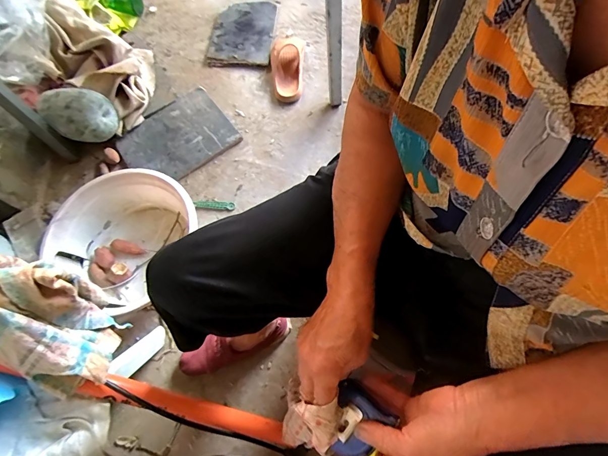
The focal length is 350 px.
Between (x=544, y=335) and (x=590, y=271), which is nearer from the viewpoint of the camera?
(x=590, y=271)

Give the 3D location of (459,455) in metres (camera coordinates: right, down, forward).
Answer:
(0.128, 0.187, 0.284)

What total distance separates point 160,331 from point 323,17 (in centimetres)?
108.1

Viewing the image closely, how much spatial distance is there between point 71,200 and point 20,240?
0.15 meters

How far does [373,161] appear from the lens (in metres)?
0.35

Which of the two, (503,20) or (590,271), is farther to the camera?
(590,271)

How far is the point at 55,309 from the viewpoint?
44.9cm

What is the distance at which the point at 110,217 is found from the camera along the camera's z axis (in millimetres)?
862

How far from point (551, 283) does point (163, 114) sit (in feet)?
3.40

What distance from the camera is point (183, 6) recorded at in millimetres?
1201

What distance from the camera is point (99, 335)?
0.55m

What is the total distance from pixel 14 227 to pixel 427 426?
929 millimetres

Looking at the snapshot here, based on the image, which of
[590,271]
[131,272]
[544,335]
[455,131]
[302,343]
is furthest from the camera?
[131,272]

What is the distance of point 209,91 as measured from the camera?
1.05 metres

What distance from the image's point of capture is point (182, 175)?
92.6 centimetres

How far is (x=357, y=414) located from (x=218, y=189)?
68.9 centimetres

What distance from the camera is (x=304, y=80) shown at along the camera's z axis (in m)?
1.04

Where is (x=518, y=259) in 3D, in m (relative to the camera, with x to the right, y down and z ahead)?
(0.140, 0.020, 0.225)

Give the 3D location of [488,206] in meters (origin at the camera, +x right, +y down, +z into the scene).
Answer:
(0.123, -0.015, 0.231)

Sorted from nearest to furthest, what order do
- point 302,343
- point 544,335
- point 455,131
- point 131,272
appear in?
point 455,131 < point 544,335 < point 302,343 < point 131,272

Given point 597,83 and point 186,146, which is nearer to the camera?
point 597,83

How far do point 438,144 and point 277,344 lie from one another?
60.1 cm

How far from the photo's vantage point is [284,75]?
1023 mm
